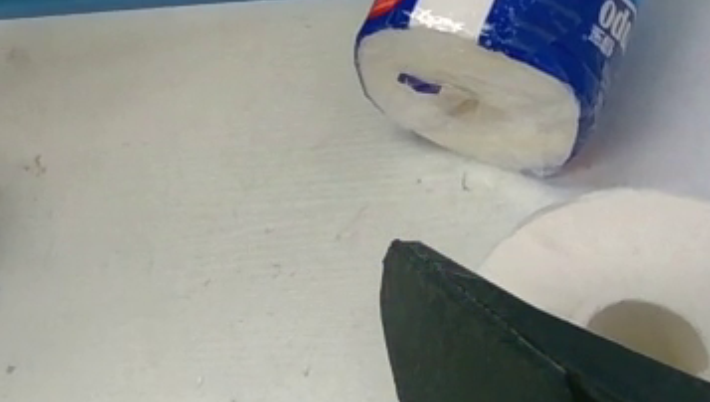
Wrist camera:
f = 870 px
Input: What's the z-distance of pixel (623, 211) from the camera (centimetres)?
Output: It's roughly 30.5 cm from the lens.
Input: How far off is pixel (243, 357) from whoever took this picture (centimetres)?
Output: 42.4 cm from the camera.
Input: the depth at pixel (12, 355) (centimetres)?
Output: It's roughly 45.3 cm from the lens.
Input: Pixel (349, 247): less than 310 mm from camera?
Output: no
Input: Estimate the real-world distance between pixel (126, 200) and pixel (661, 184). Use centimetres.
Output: Best guess: 26.9 cm.
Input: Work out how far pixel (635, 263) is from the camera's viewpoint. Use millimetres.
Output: I'd estimate 297 mm.
